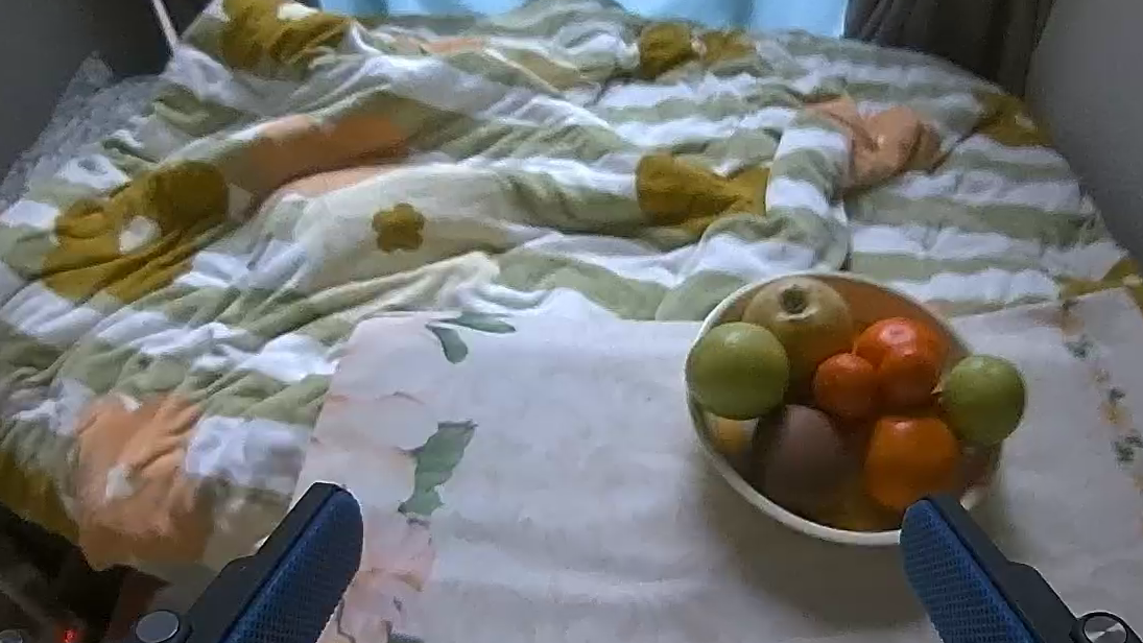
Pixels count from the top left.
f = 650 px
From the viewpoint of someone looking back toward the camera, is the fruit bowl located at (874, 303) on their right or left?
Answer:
left
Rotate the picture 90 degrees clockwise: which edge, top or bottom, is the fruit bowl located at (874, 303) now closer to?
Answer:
bottom
